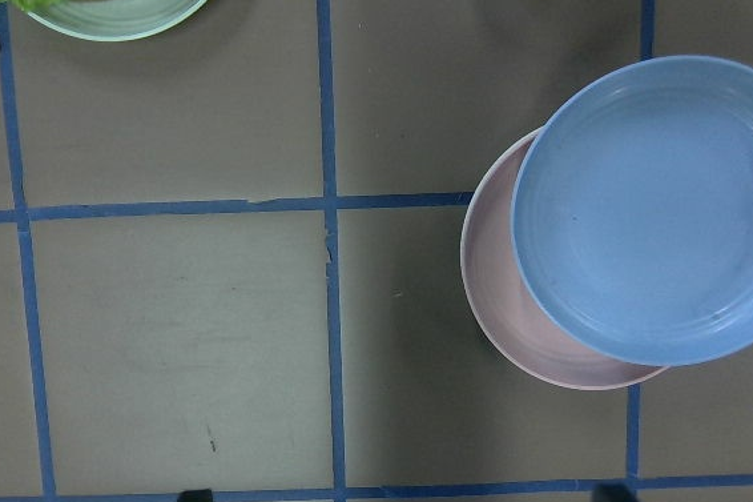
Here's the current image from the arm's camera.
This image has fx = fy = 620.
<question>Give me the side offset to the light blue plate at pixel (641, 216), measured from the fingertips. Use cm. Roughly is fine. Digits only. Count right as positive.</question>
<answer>+19</answer>
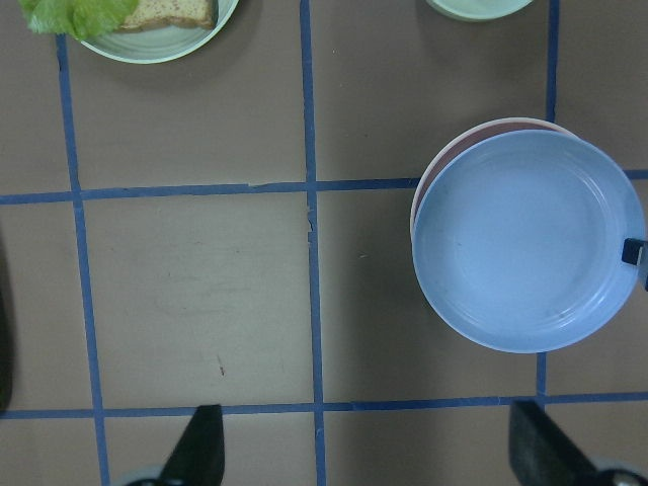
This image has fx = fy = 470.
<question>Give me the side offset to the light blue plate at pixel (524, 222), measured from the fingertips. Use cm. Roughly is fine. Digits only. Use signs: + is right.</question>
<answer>+18</answer>
